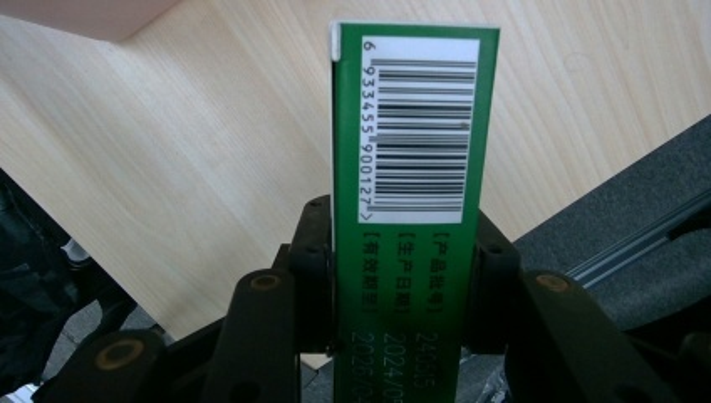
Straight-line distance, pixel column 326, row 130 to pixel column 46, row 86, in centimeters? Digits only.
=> 18.9
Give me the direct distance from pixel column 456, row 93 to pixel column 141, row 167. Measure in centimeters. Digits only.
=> 26.0
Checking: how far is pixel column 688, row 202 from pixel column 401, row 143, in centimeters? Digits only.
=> 133.2
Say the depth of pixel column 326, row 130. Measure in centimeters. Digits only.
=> 26.7
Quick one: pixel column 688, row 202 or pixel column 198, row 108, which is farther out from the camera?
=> pixel column 688, row 202
